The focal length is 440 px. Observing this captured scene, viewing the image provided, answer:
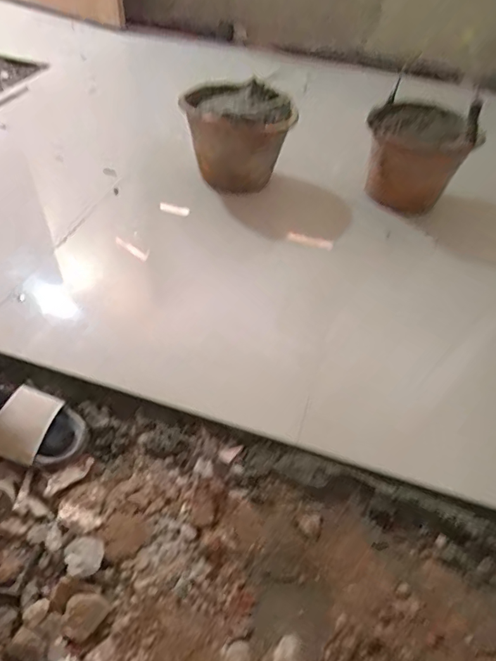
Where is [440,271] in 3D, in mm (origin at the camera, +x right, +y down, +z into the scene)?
(476, -145, 1090)

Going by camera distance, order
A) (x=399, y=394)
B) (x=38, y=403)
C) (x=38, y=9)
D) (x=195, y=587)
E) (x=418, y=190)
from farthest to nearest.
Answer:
(x=38, y=9) → (x=399, y=394) → (x=418, y=190) → (x=38, y=403) → (x=195, y=587)

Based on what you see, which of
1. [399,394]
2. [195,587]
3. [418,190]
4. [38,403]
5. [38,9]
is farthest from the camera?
[38,9]

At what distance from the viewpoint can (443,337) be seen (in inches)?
49.11

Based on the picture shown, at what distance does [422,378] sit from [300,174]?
70.8 cm

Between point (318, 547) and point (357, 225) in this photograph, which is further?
point (357, 225)

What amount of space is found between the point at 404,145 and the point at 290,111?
0.967 feet

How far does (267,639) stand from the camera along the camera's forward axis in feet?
1.809

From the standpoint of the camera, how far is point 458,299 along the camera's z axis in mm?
1118

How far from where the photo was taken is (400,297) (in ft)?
4.032

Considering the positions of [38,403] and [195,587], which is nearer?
[195,587]

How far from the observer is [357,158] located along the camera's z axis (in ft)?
3.709

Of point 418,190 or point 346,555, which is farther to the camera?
point 418,190

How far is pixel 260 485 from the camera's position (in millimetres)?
664

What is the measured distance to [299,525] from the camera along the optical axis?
2.077 feet

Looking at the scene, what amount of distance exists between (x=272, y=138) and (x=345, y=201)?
0.239 m

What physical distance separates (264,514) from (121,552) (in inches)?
8.03

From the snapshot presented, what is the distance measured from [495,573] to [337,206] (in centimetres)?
85.5

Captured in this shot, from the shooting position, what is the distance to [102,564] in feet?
1.940

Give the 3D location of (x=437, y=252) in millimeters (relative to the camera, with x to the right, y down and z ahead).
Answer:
(456, -189, 1063)

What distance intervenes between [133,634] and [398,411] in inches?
40.48

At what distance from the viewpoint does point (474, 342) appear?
1197 mm

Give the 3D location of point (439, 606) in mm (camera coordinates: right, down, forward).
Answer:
(253, 364, 579)
